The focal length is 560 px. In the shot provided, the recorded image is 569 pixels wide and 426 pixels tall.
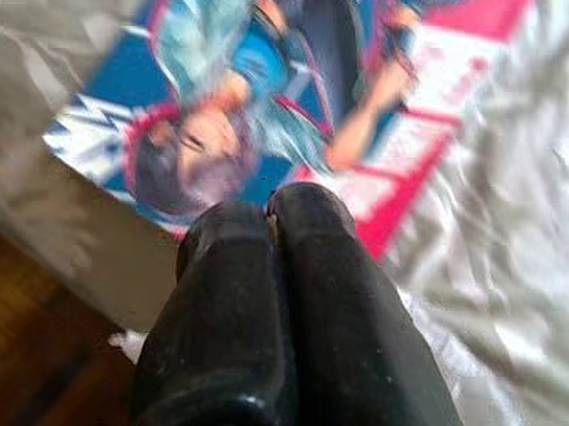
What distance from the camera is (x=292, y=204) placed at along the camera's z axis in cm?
8.7

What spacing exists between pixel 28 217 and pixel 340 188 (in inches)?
5.59

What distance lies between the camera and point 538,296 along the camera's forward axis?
0.263 m

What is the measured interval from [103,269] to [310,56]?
5.28 inches

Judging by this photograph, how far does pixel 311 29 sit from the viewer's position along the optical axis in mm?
250

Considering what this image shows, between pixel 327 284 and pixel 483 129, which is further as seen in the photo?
pixel 483 129

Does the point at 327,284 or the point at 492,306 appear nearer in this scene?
the point at 327,284

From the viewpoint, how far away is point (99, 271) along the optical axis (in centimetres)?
24.6

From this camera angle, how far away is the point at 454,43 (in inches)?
10.64

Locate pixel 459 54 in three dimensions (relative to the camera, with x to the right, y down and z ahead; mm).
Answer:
(83, -76, 271)

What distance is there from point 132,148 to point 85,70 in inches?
1.57

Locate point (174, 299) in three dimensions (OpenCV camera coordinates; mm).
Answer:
(-13, 10, 64)

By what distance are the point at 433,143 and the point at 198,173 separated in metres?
0.112

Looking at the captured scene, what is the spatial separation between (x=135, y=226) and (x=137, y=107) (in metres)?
0.052

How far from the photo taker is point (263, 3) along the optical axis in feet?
0.810

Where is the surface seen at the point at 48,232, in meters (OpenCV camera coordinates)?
(-0.108, 0.009, 0.243)

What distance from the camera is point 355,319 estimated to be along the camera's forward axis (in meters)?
0.061

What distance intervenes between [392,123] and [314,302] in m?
0.208

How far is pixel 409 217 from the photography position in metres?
0.257

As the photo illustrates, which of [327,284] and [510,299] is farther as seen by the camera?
[510,299]

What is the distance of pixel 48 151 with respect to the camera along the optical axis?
0.231 metres
